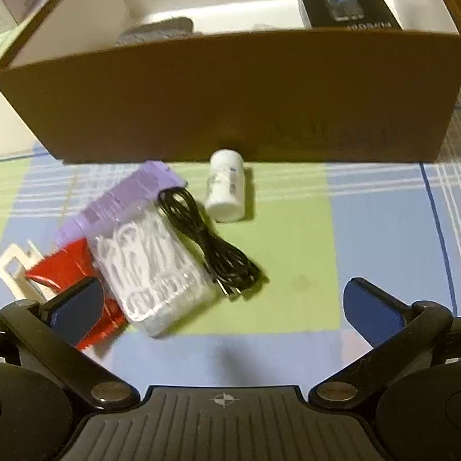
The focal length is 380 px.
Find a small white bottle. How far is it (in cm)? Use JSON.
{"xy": [224, 186], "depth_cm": 26.2}
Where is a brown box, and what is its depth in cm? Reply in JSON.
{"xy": [235, 101], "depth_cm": 24.5}
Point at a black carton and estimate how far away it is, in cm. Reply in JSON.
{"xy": [345, 1], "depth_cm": 31.8}
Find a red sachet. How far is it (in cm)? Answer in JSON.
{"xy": [65, 270], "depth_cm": 23.5}
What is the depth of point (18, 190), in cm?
34.8
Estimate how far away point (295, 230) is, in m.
0.26
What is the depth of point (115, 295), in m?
0.23
